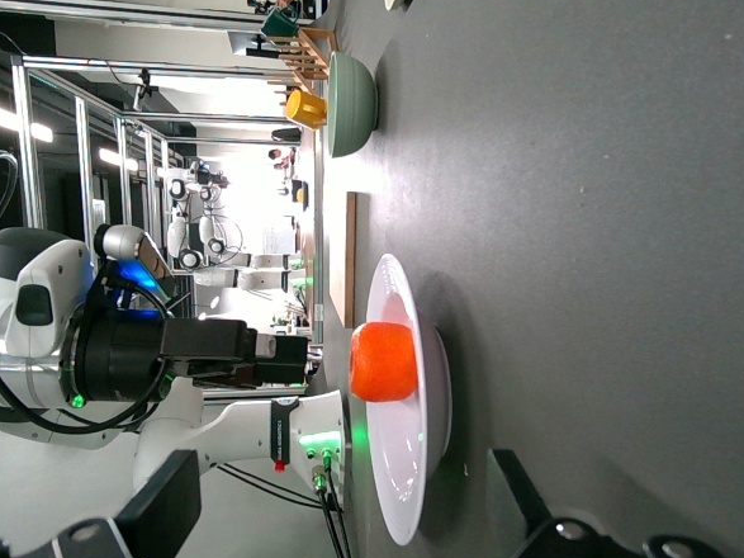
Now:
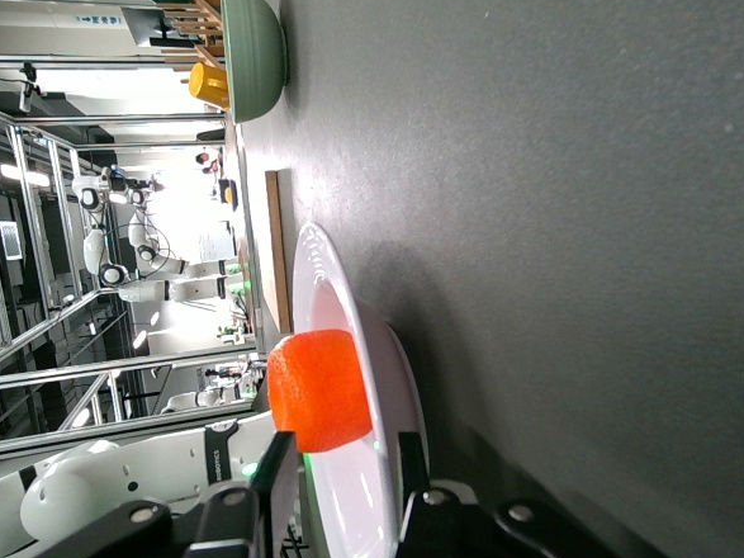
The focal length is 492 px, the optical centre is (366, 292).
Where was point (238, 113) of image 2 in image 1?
[336, 150]
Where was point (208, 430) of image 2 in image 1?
[274, 403]
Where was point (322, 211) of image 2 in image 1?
[394, 237]
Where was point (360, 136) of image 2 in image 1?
[429, 195]
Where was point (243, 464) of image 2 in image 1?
[301, 435]
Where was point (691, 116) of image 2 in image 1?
[567, 247]
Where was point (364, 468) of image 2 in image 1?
[407, 426]
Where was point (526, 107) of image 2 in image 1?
[516, 218]
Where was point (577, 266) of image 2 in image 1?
[529, 303]
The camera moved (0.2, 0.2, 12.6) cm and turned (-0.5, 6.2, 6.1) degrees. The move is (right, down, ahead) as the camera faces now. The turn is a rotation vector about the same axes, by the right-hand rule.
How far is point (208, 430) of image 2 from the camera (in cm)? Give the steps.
Same point in image 1: (274, 403)
Lens distortion: small
With the camera's turn undone = (274, 403) rotated by (0.5, -6.2, -6.1) degrees = (230, 413)
Shift in x = 230 − 208 = 22 px
Pixels from centre = 230 − 366 = -136 px
Depth = (focal length × move right − pixels from centre × move ahead) ÷ shift = (492 × 0.2 − (-136) × 12.6) ÷ 22 = (98.4 − (-1713.6)) ÷ 22 = 1812 ÷ 22 = 82.4 cm
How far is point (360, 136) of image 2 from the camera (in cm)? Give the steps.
Same point in image 1: (429, 195)
Lens distortion: small
With the camera's turn undone = (429, 195) rotated by (0.5, -6.2, -6.1) degrees = (365, 188)
Shift in y = 188 − 136 = 52 px
Pixels from centre = 188 − 292 = -104 px
Depth = (focal length × move down − pixels from centre × move ahead) ÷ shift = (492 × 0.2 − (-104) × 12.6) ÷ 52 = (98.4 − (-1310.4)) ÷ 52 = 1408.8 ÷ 52 = 27.1 cm
